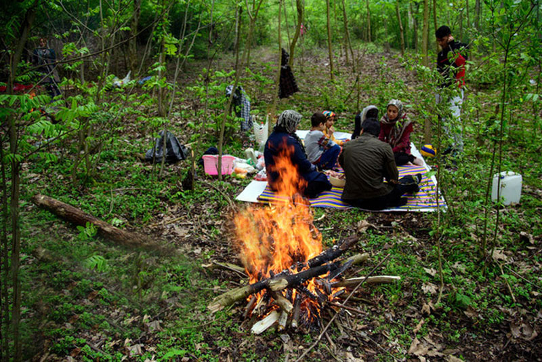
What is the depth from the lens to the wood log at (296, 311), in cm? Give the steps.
Opposite edges: (298, 294), (294, 328)
True size across the view ≈ 30.9 cm
Size in pixels = √((298 − 294)² + (328 − 294)²) = 34 px
Focal length ≈ 380 px
Distance from the camera = focal length × true size / size in pixels = 380 × 30.9 / 34 = 345.4 cm
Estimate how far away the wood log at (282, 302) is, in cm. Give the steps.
Opposite edges: (271, 291), (291, 311)
True size across the view ≈ 25.6 cm
Size in pixels = √((291 − 271)² + (311 − 291)²) = 28 px
Distance from the camera = focal length × true size / size in pixels = 380 × 25.6 / 28 = 347.4 cm
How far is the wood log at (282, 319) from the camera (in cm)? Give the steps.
Opposite edges: (283, 309), (279, 331)
True size across the view ≈ 19.2 cm
Size in pixels = √((283 − 279)² + (331 − 309)²) = 22 px
Distance from the camera = focal length × true size / size in pixels = 380 × 19.2 / 22 = 331.6 cm
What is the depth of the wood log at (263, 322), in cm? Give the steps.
Opposite edges: (251, 333), (280, 312)
True size across the view ≈ 31.3 cm
Size in pixels = √((280 − 251)² + (333 − 312)²) = 36 px
Distance from the camera = focal length × true size / size in pixels = 380 × 31.3 / 36 = 330.4 cm
